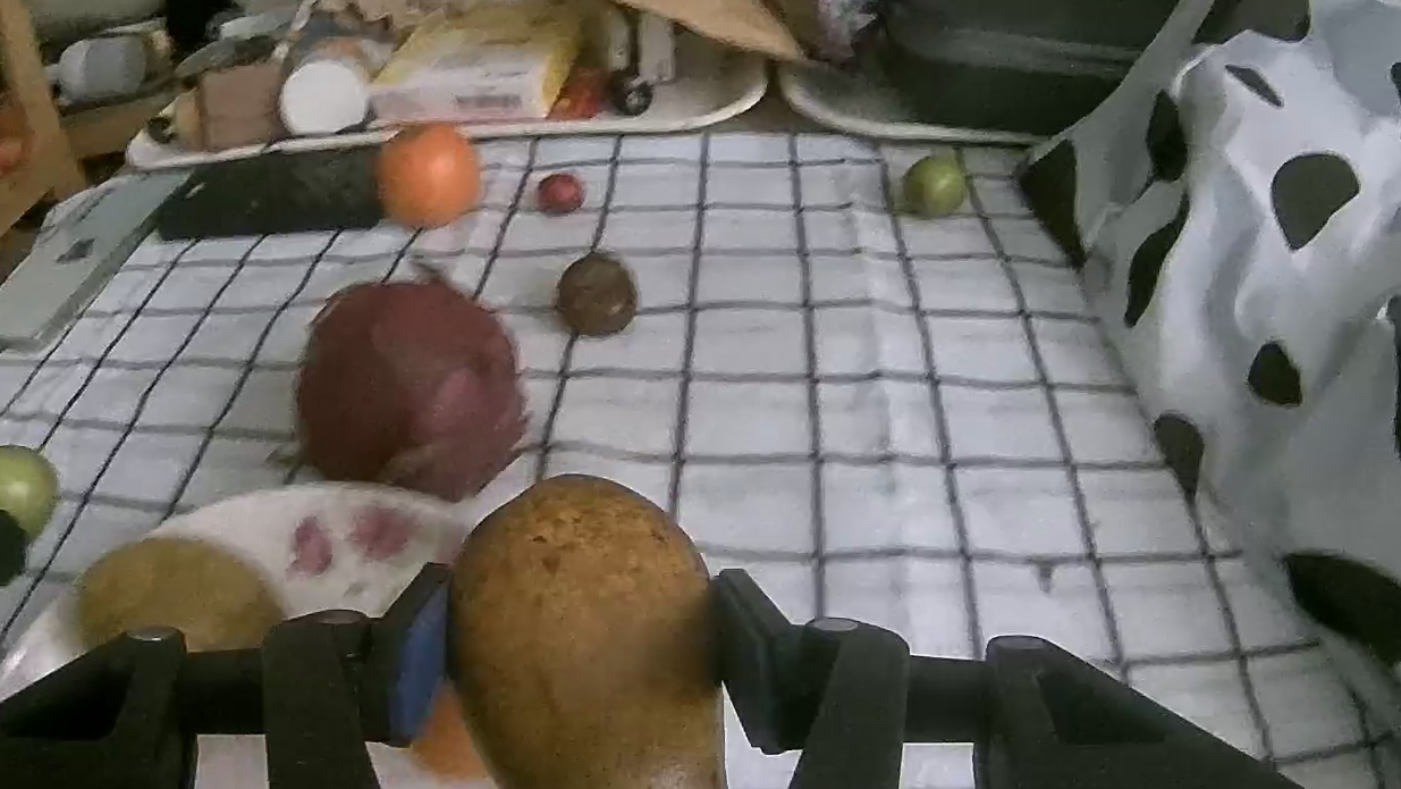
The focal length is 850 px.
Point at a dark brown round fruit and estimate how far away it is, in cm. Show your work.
Location: (599, 300)
Edges: (596, 252), (596, 335)
Apparent span = 335 − 252 = 83 px
Actual span ≈ 3.4 cm
Distance = focal length × actual span / apparent span = 850 × 3.4 / 83 = 34.8 cm
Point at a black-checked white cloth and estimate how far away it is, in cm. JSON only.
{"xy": [889, 417], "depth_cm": 28.4}
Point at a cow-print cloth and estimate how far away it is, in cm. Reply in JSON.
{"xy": [1280, 217], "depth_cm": 24.4}
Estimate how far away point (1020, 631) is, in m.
0.22
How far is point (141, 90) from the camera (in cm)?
87.3
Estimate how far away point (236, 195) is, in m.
0.45
